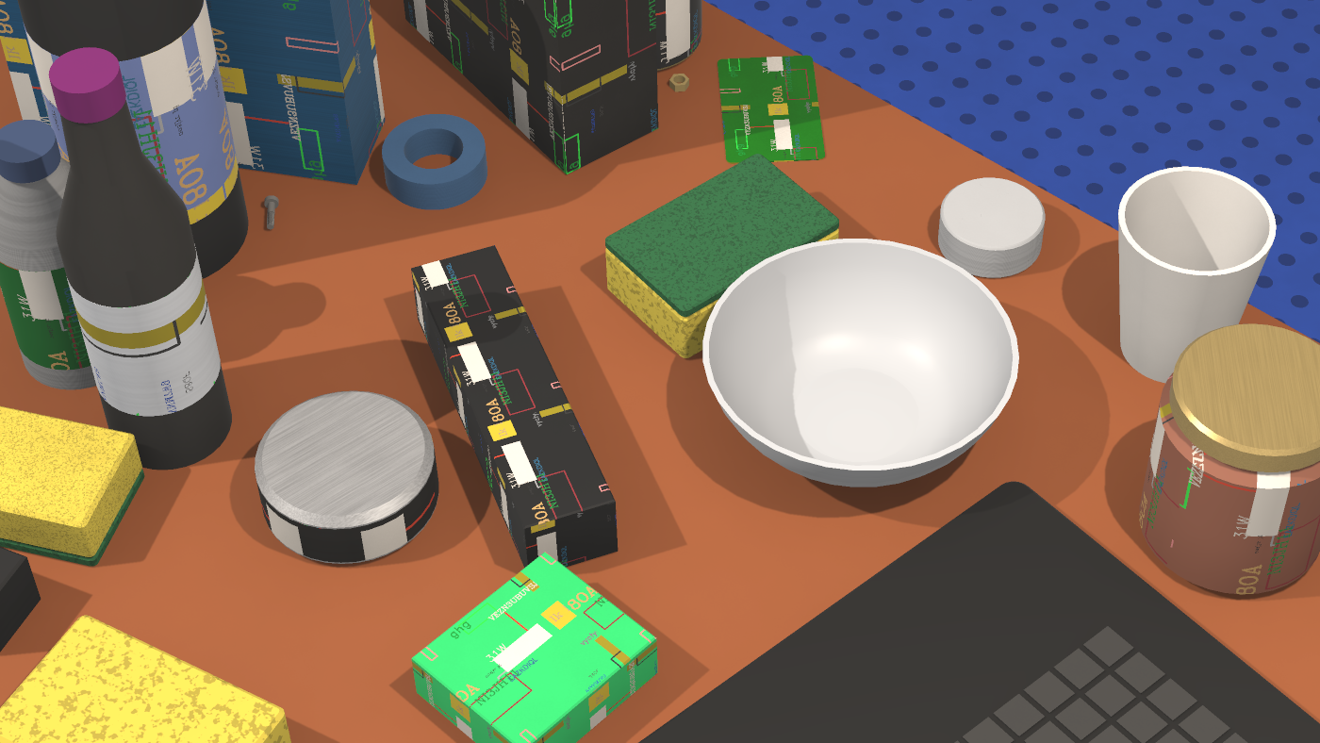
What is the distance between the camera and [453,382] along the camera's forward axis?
1.236 m

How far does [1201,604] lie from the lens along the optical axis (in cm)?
116.5

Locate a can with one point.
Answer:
[347,476]

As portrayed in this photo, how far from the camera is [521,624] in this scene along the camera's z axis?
3.707 ft

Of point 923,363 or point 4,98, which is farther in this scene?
point 4,98

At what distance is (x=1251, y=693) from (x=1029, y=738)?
0.339 ft

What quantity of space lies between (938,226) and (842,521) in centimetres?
20.8

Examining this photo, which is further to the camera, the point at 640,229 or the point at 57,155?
the point at 640,229

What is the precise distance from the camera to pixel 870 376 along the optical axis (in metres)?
1.259

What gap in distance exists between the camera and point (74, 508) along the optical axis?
1175 mm

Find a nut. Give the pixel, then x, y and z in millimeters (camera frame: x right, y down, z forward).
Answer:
[681, 85], at (12, -160, 1407)

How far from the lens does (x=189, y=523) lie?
120.9cm

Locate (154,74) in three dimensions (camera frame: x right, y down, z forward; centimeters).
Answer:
(-24.3, -14.3, 121.3)

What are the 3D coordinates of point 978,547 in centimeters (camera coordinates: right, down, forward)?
(14.8, 8.2, 117.5)

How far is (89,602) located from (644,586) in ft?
0.852

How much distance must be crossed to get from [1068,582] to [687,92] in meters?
0.395

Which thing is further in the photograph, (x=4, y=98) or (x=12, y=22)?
(x=4, y=98)

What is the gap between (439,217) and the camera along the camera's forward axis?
134.7cm

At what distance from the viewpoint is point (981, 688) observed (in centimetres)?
112.1
